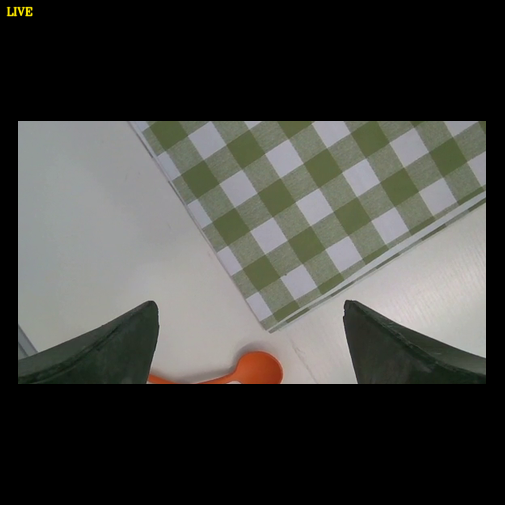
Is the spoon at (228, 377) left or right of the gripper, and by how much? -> left: 0.9 in
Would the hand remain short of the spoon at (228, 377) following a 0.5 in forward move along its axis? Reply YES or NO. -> YES
